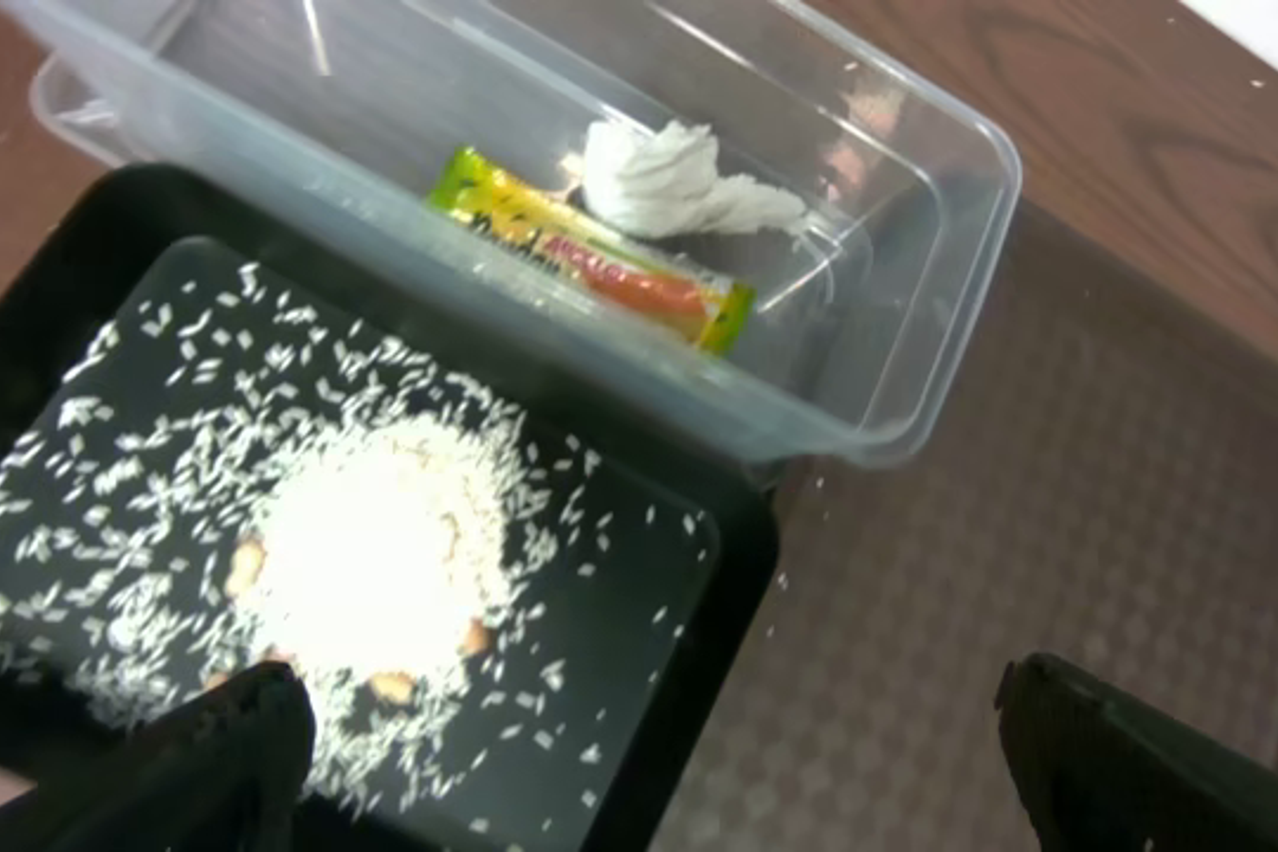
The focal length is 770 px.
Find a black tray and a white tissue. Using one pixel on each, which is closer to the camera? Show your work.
Black tray: pixel (152, 209), depth ≈ 27.6 cm
White tissue: pixel (656, 188), depth ≈ 30.7 cm
Compare the depths: 27.6 < 30.7
Answer: black tray
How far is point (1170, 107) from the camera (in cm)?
42.8
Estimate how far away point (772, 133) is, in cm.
31.0
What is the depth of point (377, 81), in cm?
32.3
